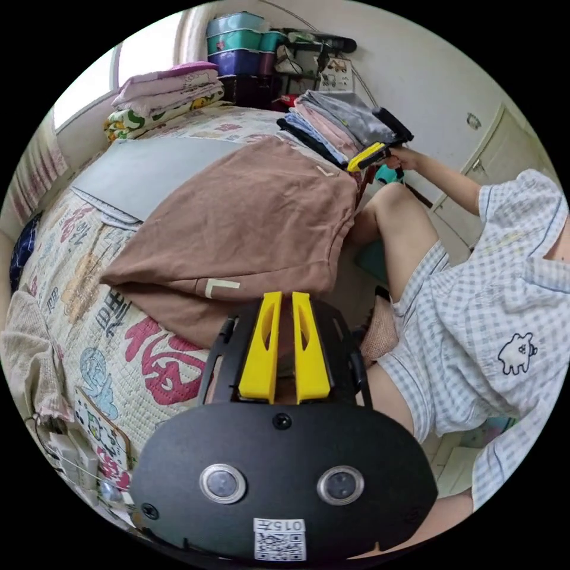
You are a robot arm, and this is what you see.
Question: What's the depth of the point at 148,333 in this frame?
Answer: Approx. 11.4 inches.

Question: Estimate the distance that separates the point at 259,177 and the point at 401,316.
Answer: Approx. 29.0 inches.

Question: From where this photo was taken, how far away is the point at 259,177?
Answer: Approx. 19.2 inches.

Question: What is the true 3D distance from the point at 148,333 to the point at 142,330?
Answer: Approx. 0.8 inches.

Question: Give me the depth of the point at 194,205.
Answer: Approx. 16.0 inches.

